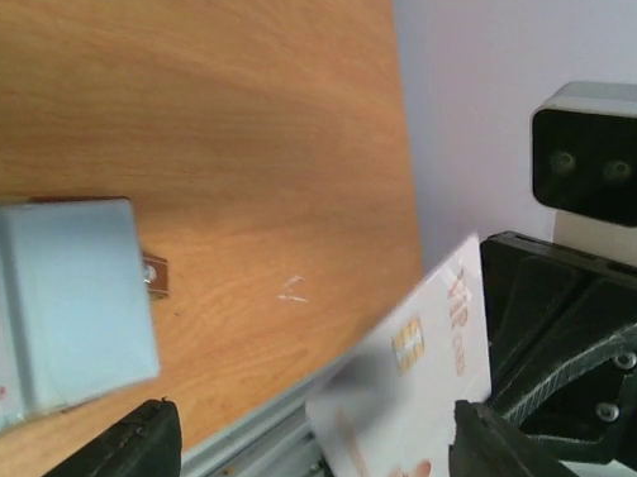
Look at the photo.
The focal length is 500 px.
Does aligning the hand with the card located at (381, 416) involve moving right?
=> yes
